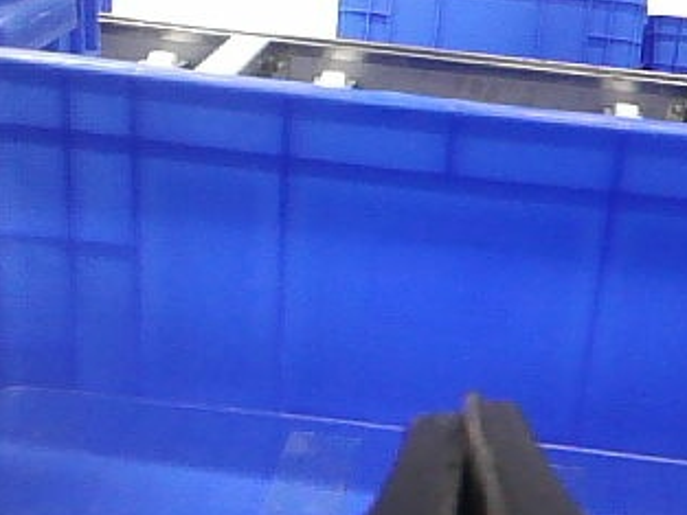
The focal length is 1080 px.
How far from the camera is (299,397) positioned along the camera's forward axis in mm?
507

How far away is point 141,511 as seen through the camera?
1.484 ft

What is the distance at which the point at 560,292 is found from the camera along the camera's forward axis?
46.4 centimetres

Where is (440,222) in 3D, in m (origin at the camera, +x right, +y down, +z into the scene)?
(0.041, -0.015, 0.459)

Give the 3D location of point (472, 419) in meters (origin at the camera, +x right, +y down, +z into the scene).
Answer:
(0.013, 0.016, 0.108)

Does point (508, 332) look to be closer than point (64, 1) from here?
Yes

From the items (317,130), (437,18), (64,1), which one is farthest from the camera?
(437,18)

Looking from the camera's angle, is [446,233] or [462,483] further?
[446,233]

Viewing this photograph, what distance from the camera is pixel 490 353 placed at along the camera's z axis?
1.581 ft

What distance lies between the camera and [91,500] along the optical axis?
0.457 metres

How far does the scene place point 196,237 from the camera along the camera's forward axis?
1.576 feet

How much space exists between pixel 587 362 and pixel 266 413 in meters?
0.150

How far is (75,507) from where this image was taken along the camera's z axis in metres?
0.453

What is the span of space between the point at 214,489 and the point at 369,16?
3.667 ft

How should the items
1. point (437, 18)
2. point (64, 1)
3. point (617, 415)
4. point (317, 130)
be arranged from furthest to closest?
point (437, 18) > point (64, 1) > point (617, 415) > point (317, 130)

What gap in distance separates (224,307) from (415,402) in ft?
0.317

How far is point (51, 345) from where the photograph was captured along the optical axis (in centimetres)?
51.3

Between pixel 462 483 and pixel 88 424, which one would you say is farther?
pixel 88 424

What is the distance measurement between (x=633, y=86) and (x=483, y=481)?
1062 mm

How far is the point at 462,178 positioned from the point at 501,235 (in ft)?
0.101

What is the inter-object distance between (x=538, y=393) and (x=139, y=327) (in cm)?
18.3

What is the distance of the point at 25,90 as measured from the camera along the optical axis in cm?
46.5

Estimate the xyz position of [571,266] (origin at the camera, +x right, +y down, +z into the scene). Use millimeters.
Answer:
(98, 4, 459)
